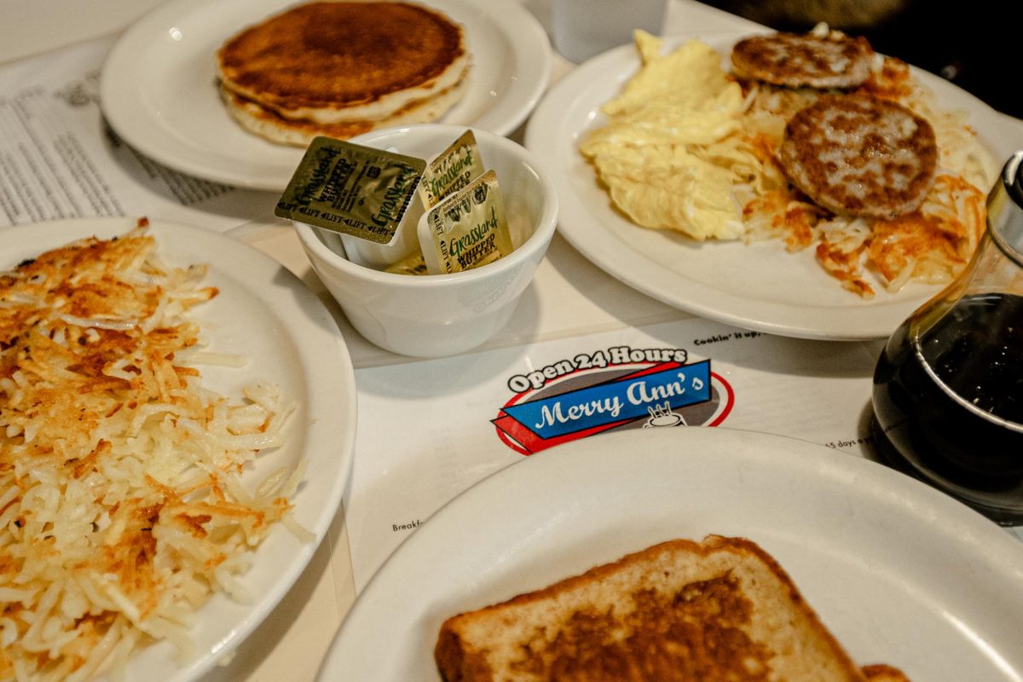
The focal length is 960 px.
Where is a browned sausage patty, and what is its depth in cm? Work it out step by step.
Pixel: (859, 154)
Edge pixels: (783, 140), (933, 170)
Size in pixels = √((933 − 783)² + (170 − 140)²) = 153 px
Physical size ≈ 6.9 cm
Distance from the camera = focal length × physical size / size in pixels = 960 × 6.9 / 153 = 43.3 cm
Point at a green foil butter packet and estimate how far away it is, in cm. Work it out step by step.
Pixel: (351, 189)
Edge pixels: (285, 190), (414, 189)
Size in pixels = √((414 − 285)² + (190 − 189)²) = 129 px
Physical size ≈ 4.9 cm
Distance from the camera = focal length × physical size / size in pixels = 960 × 4.9 / 129 = 36.5 cm
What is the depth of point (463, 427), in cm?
37.1
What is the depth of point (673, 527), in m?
0.321
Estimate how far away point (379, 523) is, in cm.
34.2
